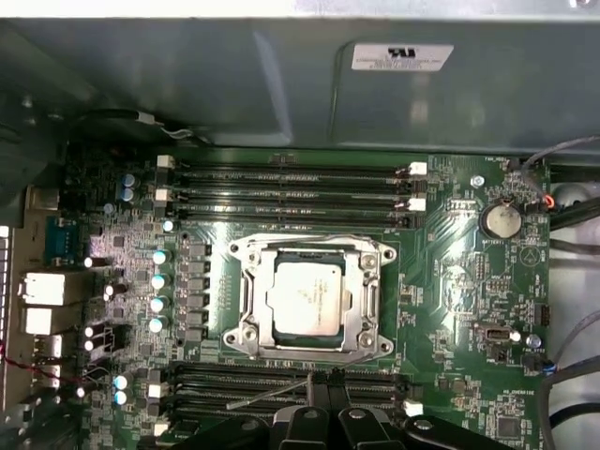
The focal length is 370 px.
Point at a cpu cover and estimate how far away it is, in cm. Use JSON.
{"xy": [370, 298], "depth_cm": 21.9}
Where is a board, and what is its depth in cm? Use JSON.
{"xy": [450, 280], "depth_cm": 22.3}
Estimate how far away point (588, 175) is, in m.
0.235
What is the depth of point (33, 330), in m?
0.207
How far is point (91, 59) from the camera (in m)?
0.134
